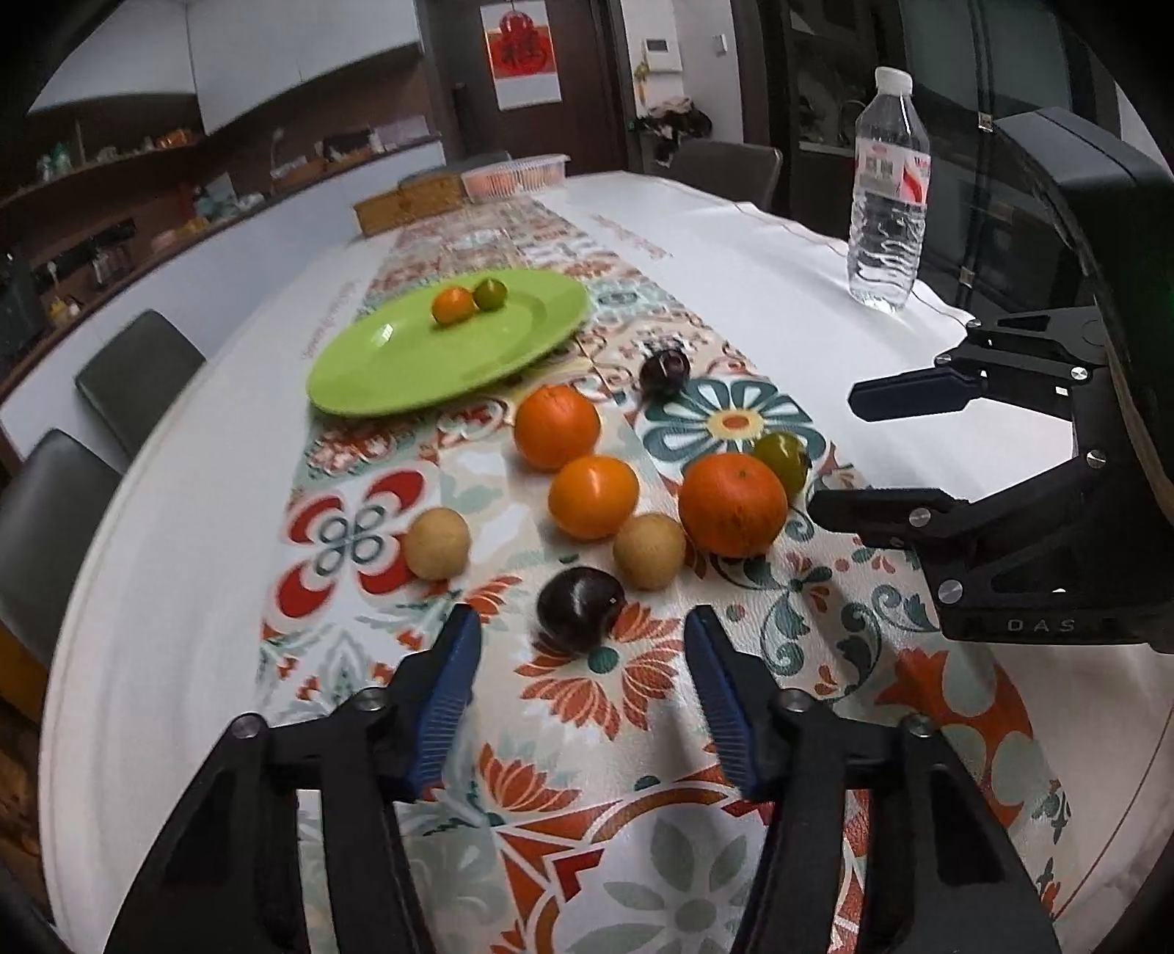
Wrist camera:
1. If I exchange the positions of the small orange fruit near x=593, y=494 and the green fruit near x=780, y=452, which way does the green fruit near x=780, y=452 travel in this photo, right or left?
left
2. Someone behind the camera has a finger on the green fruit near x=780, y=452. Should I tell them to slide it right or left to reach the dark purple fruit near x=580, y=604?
left
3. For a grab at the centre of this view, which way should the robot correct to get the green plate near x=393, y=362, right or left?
left
